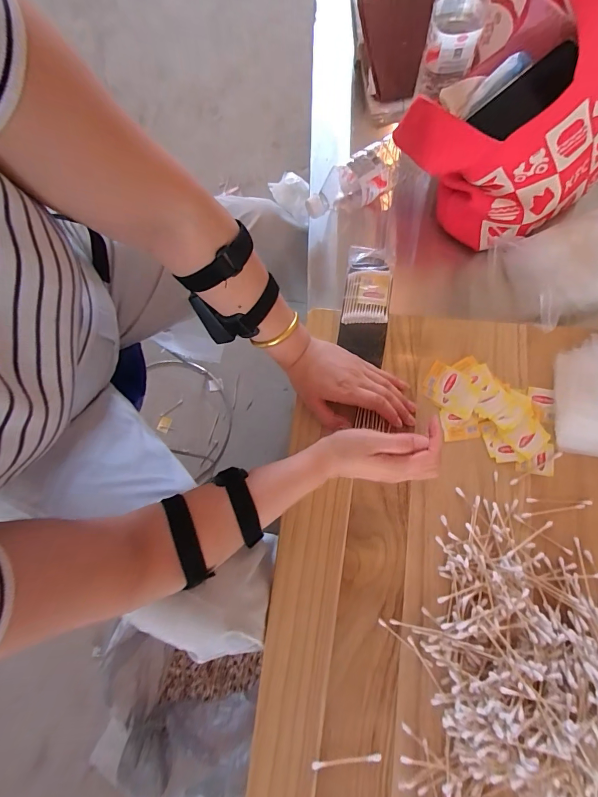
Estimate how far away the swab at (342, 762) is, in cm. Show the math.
Edge pixels: (311, 767), (382, 757)
Real span ≈ 7.5 cm
Span in the image = sqrt((382 - 311)^2 + (767 - 757)^2) = 72 px
Focal length ≈ 380 px
Distance from the camera = focal length * real span / span in the image = 380 * 7.5 / 72 = 39.6 cm
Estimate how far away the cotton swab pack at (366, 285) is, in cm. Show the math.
Edge pixels: (370, 247), (363, 324)
Real span ≈ 10.4 cm
Span in the image = sqrt((370 - 363)^2 + (324 - 247)^2) = 77 px
Distance from the camera = focal length * real span / span in the image = 380 * 10.4 / 77 = 51.3 cm
